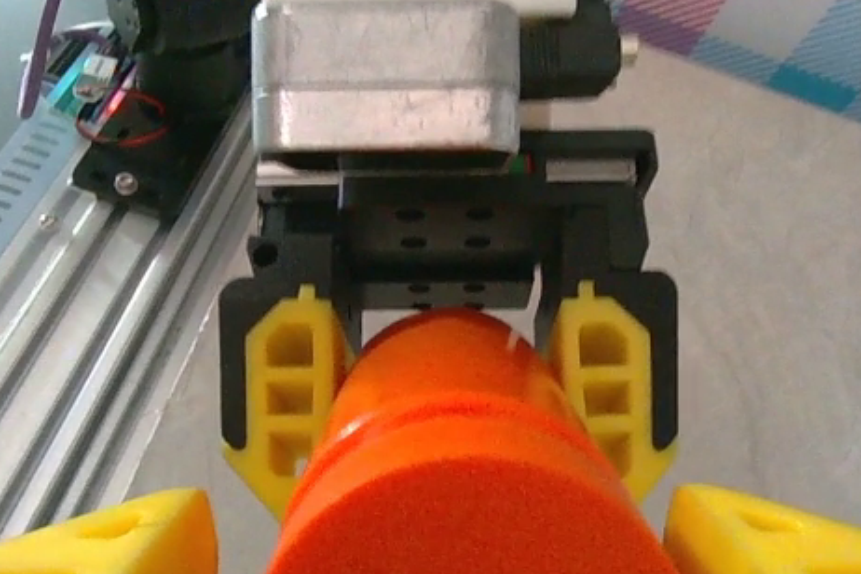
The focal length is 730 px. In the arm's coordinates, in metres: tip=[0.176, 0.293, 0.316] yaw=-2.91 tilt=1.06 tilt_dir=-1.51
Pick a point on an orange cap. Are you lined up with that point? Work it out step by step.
Orange cap: pixel (464, 554)
Going straight down, the gripper lands at: (437, 530)
Offset right in the picture ≈ -0.004 m
Offset up in the picture ≈ -0.007 m
Picture right, in the arm's axes = (cos(yaw), sin(yaw)) = (cos(-2.91), sin(-2.91)) = (-0.973, -0.230)
Picture up, in the arm's axes = (-sin(yaw), cos(yaw)) = (0.230, -0.973)
Move = offset right × picture right + offset up × picture up = -0.004 × (-0.973, -0.230) + (-0.007) × (0.230, -0.973) = (0.002, 0.008) m
New position = tip + move = (0.176, 0.293) + (0.002, 0.008) = (0.178, 0.301) m
Distance to move = √(0.002² + 0.008²) = 0.008 m
Lined up (within 0.02 m)? 0.008 < 0.02, so yes
